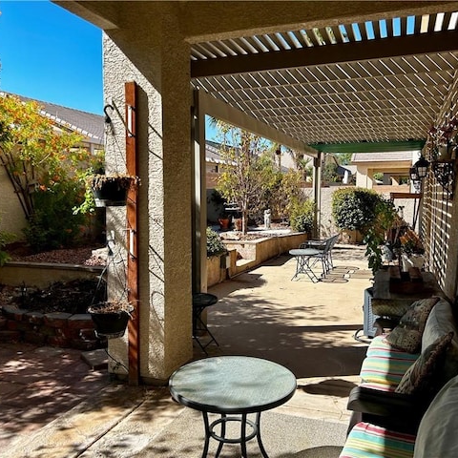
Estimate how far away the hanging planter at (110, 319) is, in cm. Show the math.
Edge pixels: (87, 310), (133, 310)
Actual span ≈ 34.8 cm
Span in pixels = 133 − 87 = 46 px
Focal length ≈ 420 px
Depth = focal length × actual span ÷ span in pixels = 420 × 34.8 ÷ 46 = 317.7 cm
